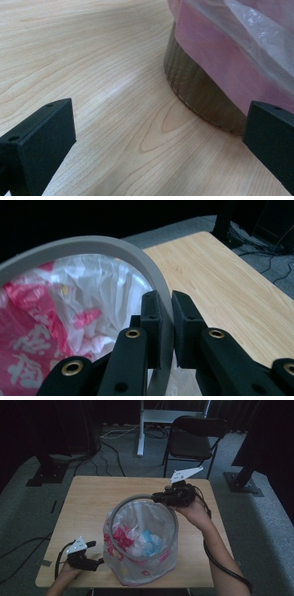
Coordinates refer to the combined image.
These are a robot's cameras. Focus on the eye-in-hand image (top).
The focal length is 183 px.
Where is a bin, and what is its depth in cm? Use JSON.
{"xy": [199, 95], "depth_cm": 16.7}
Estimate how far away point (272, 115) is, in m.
0.08
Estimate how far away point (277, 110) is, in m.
0.08
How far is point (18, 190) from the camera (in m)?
0.06
